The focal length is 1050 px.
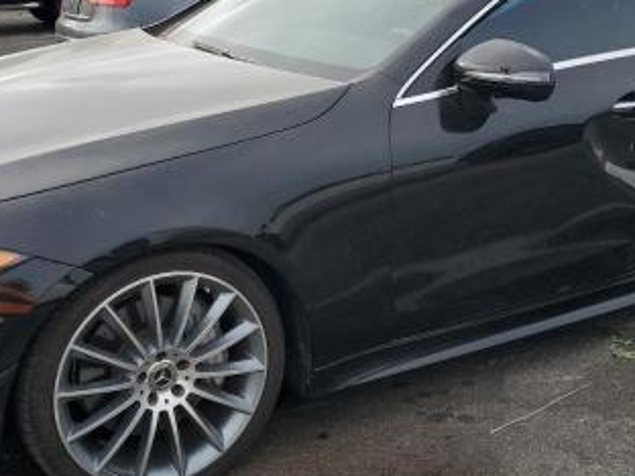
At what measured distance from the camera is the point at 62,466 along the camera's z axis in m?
2.80

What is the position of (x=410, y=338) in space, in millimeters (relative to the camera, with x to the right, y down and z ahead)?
(290, 314, 3279)

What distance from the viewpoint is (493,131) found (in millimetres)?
3297

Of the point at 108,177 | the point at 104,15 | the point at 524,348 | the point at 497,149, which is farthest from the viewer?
the point at 104,15

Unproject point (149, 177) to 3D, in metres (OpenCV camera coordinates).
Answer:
(-0.45, -0.16, 2.80)

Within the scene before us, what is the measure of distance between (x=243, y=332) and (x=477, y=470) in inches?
31.9

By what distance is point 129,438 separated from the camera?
2.97 m

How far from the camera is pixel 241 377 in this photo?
120 inches

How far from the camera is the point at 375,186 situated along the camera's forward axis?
3099 millimetres

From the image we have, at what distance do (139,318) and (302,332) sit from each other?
0.50m

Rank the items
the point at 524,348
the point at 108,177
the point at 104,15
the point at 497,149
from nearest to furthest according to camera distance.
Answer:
the point at 108,177
the point at 497,149
the point at 524,348
the point at 104,15

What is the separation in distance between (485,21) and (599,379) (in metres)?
1.31

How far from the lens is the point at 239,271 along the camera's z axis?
293 cm

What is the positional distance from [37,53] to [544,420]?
241 centimetres

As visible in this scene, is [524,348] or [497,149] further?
[524,348]

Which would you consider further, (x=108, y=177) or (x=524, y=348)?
(x=524, y=348)

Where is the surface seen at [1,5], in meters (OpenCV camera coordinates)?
(-4.37, -3.22, 14.55)

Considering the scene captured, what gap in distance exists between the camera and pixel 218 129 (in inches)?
117

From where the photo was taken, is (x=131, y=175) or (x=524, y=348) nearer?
(x=131, y=175)

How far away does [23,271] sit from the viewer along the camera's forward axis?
2.62 meters

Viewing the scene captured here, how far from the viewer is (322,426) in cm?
341

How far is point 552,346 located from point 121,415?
1.75 metres

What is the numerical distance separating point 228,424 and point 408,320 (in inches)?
25.0
